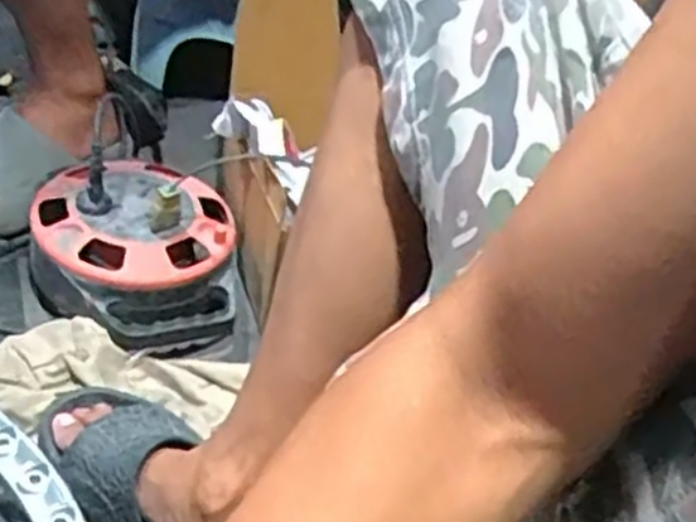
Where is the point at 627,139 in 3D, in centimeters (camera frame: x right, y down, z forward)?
(7.7, -3.3, 28.8)

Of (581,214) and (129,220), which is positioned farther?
(129,220)

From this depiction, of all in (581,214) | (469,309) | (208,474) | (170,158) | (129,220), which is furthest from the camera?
(170,158)

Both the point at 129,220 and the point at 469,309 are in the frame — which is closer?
the point at 469,309

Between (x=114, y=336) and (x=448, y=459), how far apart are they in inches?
22.59

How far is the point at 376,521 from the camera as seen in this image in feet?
1.06

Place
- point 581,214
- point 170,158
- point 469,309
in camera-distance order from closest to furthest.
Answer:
point 581,214, point 469,309, point 170,158

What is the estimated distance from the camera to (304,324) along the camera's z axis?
0.60 metres

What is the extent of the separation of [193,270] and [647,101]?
0.65 meters

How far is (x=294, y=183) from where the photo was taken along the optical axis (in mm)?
851

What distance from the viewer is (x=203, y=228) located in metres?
0.95

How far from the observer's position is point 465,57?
0.50m

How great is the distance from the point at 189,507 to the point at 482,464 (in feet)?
1.21

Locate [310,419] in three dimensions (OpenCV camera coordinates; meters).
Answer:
(-0.014, 0.058, 0.343)

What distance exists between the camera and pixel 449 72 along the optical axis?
50.1cm

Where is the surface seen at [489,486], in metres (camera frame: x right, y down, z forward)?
(0.048, 0.078, 0.330)

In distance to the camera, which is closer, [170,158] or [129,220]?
[129,220]

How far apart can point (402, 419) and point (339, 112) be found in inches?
11.62

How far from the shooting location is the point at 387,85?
1.816ft

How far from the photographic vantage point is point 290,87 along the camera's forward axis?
41.55 inches

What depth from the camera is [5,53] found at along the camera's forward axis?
4.302ft

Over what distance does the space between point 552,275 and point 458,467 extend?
7.5cm

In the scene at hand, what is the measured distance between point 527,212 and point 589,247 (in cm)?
2.6
